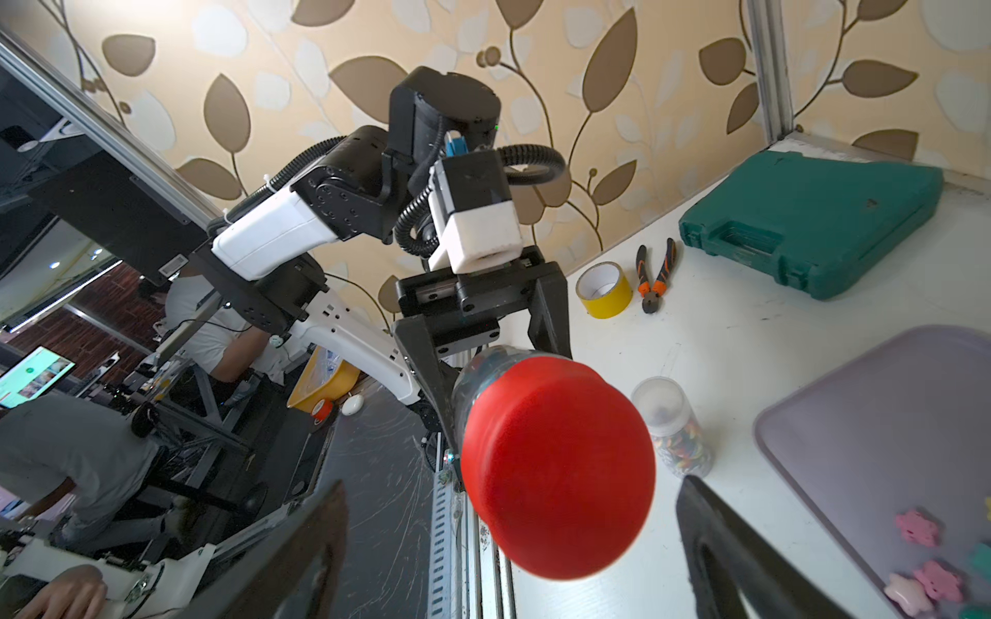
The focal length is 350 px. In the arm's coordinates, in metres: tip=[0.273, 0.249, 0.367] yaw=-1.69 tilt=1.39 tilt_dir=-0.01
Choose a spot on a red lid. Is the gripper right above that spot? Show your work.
Red lid: at (557, 476)
Spot straight below the gripper: (527, 516)
Error right in the picture ≈ 0.011 m
Error up in the picture ≈ 0.008 m
Picture right, in the arm's axes = (cos(yaw), sin(yaw)) = (cos(-1.69), sin(-1.69)) = (-0.119, -0.993)
Picture up, in the arm's axes = (-sin(yaw), cos(yaw)) = (0.993, -0.119)
Move = error right · picture right + error up · picture up = 0.011 · (-0.119, -0.993) + 0.008 · (0.993, -0.119) = (0.007, -0.012) m
Goal = tip + move = (0.273, 0.249) + (0.007, -0.012) = (0.280, 0.237) m
Distance to move = √(0.007² + (-0.012)²) = 0.014 m
Lined up (within 0.02 m)? 0.014 < 0.02, so yes
